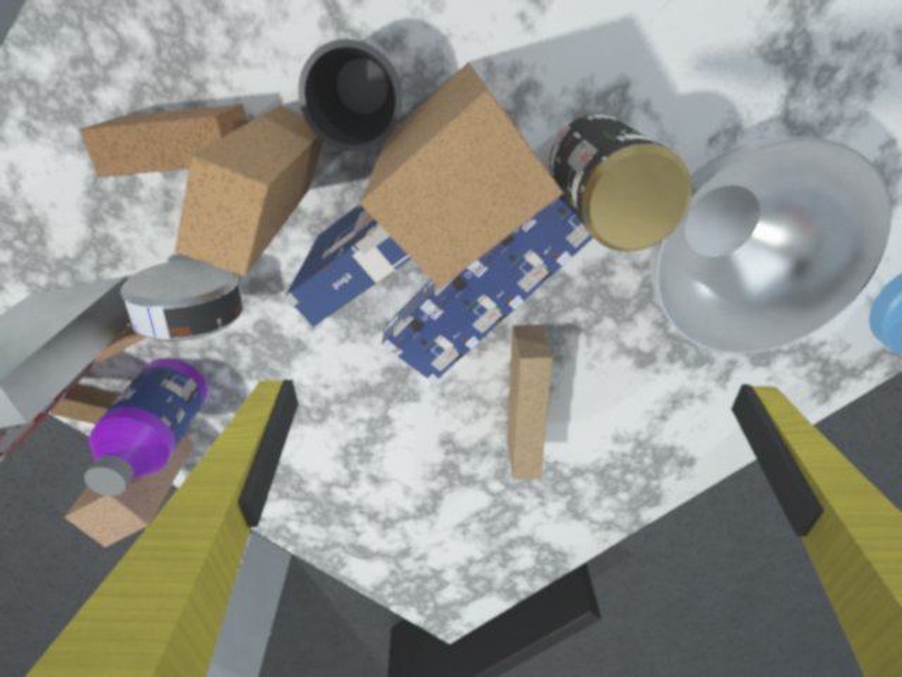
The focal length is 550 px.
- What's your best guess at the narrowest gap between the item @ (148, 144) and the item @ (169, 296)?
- 81mm
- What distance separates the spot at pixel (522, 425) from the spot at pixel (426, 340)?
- 115mm
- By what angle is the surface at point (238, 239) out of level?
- 0°
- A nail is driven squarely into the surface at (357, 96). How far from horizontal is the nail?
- 90°
